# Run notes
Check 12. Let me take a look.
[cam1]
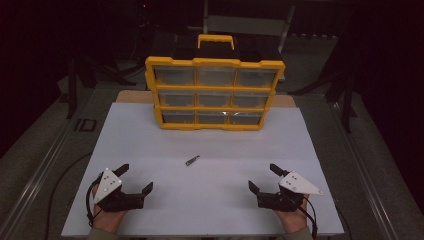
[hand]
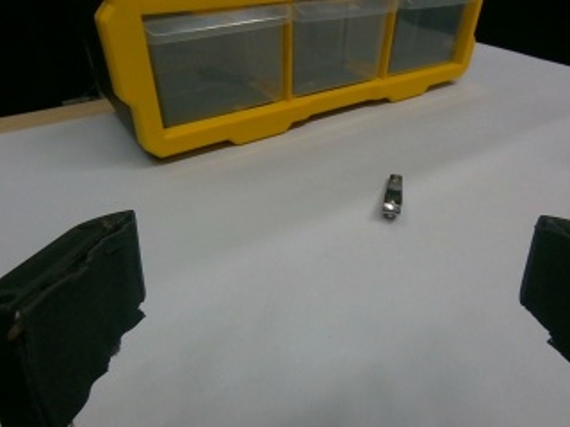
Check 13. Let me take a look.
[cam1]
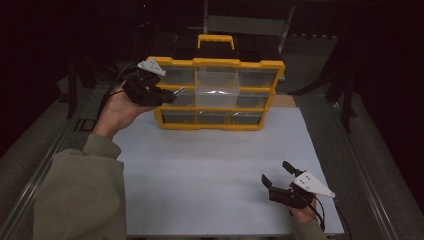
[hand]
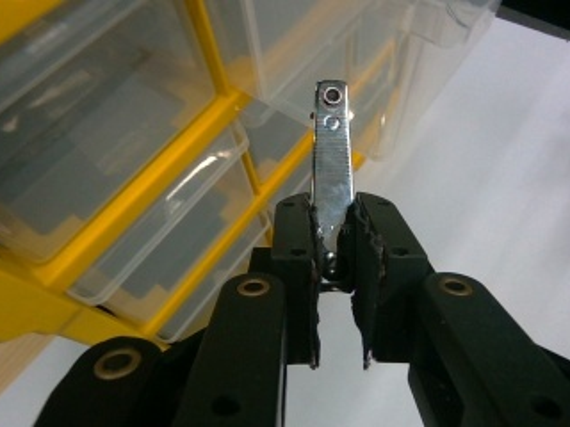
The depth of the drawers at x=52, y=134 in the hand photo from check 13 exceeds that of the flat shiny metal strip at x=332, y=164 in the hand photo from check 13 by 46 millimeters.
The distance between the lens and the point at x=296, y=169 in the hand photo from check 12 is 310 millimeters.
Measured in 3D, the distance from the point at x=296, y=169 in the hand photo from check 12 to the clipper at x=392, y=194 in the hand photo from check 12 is 81 millimeters.
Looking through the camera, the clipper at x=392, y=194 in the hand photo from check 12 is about 266 millimeters away.
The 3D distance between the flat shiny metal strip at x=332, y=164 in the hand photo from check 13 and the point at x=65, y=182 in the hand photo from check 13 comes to 112 millimeters.
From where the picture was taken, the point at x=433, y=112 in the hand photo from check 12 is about 402 millimeters away.
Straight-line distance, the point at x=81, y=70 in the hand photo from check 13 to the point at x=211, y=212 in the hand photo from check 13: 120 millimeters.
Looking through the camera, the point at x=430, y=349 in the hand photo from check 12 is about 182 millimeters away.
